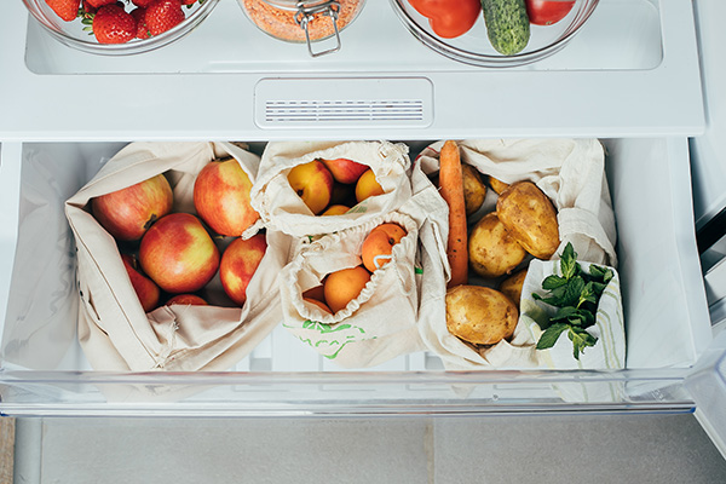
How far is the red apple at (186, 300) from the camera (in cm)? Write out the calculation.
Edge pixels: (165, 303), (207, 303)
Physical size ≈ 5.6 cm
Apparent size = 207 − 165 = 42 px
Focal length ≈ 590 px
Depth = focal length × physical size ÷ apparent size = 590 × 5.6 ÷ 42 = 78.7 cm
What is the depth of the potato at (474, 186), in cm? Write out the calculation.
Edge pixels: (464, 163), (469, 216)
Physical size ≈ 7.3 cm
Apparent size = √((469 − 464)² + (216 − 163)²) = 53 px
Depth = focal length × physical size ÷ apparent size = 590 × 7.3 ÷ 53 = 81.3 cm
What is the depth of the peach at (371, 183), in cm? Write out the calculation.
Edge pixels: (356, 200), (383, 189)
Physical size ≈ 3.9 cm
Apparent size = √((383 − 356)² + (200 − 189)²) = 29 px
Depth = focal length × physical size ÷ apparent size = 590 × 3.9 ÷ 29 = 79.3 cm
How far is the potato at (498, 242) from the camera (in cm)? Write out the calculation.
Edge pixels: (473, 226), (510, 273)
Physical size ≈ 7.8 cm
Apparent size = √((510 − 473)² + (273 − 226)²) = 60 px
Depth = focal length × physical size ÷ apparent size = 590 × 7.8 ÷ 60 = 76.7 cm
